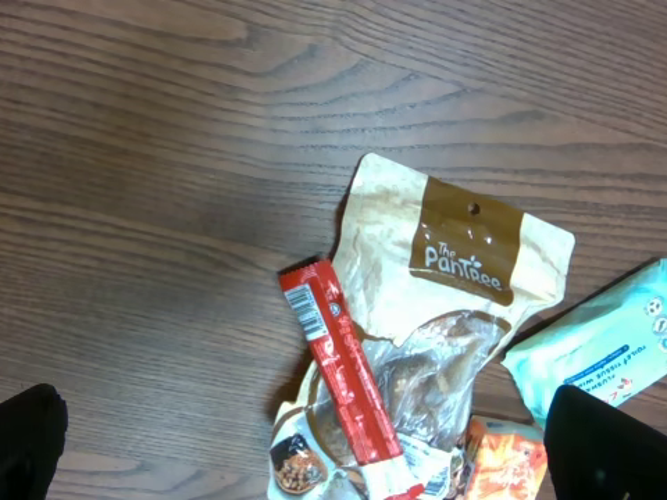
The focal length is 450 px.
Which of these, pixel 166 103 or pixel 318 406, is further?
pixel 318 406

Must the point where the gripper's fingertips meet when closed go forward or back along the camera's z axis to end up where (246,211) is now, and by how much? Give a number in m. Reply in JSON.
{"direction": "forward", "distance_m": 0.171}

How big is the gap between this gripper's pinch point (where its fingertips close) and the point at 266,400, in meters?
0.21

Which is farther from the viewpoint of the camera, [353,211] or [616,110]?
[616,110]

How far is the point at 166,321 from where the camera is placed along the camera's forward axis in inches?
10.69

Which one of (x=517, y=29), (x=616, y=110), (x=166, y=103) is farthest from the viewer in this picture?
(x=616, y=110)

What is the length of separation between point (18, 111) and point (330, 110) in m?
0.17

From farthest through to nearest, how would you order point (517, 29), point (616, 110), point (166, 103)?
1. point (616, 110)
2. point (517, 29)
3. point (166, 103)

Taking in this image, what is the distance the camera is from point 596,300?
31.6cm

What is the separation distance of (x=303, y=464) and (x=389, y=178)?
0.601 feet

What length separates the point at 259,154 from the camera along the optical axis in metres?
0.26

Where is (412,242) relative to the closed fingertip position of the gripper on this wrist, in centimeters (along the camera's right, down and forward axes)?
(5.3, -3.8, 17.1)

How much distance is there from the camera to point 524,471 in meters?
0.32

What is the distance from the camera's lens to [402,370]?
11.14 inches

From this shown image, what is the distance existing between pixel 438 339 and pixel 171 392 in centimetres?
17.3

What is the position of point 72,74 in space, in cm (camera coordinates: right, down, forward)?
(-14.0, -9.5, 23.1)

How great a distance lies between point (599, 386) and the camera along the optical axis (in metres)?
0.31

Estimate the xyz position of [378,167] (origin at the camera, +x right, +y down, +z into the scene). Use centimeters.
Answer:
(2.6, -4.9, 27.2)

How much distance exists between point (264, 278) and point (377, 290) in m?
0.07

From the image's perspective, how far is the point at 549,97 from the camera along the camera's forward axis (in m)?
0.28

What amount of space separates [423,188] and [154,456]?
0.25m

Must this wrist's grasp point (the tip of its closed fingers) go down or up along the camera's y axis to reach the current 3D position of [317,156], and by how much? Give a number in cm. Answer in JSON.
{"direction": "up", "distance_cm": 8.9}

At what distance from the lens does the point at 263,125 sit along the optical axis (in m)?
0.26

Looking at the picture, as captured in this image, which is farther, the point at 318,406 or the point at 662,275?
the point at 662,275

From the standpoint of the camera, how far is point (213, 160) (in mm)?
255

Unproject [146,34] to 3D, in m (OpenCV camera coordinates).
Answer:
(-0.101, -0.116, 0.234)

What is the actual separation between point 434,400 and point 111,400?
0.674 ft
